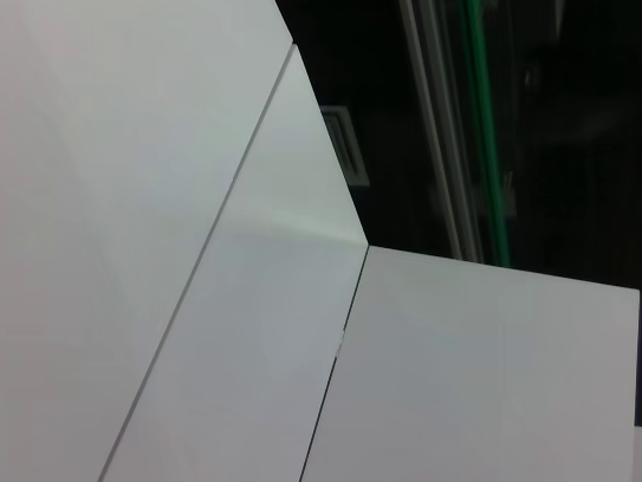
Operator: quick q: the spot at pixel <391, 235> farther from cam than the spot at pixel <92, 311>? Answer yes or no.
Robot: yes
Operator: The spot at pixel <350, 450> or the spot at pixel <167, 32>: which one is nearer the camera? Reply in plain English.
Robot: The spot at pixel <167, 32> is nearer the lens.
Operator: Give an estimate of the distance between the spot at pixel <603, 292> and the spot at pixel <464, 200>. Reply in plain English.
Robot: It's about 81.3 inches.
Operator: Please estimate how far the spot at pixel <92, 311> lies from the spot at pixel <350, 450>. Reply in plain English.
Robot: Somewhere around 19.3 inches.
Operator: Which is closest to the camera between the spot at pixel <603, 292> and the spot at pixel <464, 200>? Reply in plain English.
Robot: The spot at pixel <603, 292> is closer.
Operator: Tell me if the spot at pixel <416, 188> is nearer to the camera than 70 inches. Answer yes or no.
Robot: no
